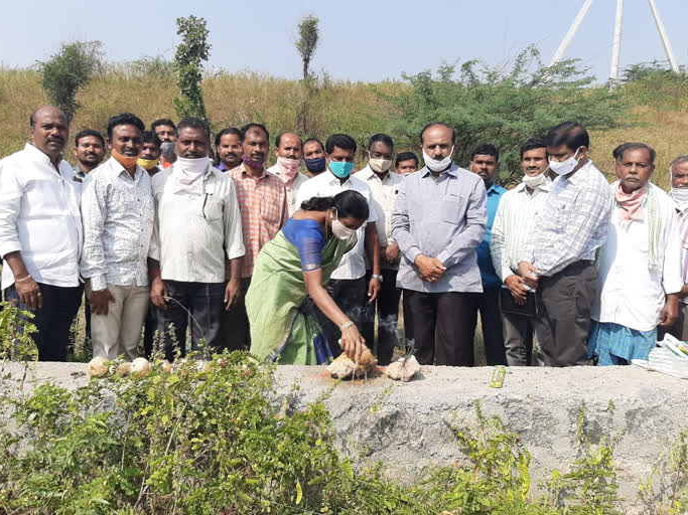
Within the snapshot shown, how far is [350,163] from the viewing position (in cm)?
416

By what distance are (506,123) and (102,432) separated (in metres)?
8.23

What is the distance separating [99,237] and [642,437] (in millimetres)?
3008

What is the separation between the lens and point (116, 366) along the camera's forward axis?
2.35 meters

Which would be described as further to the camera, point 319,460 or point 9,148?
point 9,148

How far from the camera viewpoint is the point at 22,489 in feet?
6.58

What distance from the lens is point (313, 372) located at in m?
2.62

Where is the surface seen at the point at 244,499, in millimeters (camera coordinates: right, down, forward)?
(-352, 855, 1964)

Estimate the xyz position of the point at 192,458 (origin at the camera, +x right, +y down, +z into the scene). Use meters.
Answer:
(-0.59, 0.79, 2.19)

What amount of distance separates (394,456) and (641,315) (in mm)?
1804

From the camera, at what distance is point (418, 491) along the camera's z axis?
2.13m

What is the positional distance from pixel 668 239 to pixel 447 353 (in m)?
1.50

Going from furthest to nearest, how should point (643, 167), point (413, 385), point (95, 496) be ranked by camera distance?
point (643, 167)
point (413, 385)
point (95, 496)

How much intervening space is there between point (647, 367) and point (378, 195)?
2348 millimetres

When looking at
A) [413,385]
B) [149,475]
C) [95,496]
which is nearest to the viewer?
[95,496]

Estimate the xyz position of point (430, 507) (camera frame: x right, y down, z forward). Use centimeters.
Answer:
(31, 89, 197)

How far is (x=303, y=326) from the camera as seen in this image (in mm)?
3036

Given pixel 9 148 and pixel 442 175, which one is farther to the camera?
pixel 9 148

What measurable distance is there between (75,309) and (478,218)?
2553mm

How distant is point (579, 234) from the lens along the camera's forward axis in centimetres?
318

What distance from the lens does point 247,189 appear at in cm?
397

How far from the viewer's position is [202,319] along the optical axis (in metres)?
3.61

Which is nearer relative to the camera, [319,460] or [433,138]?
[319,460]
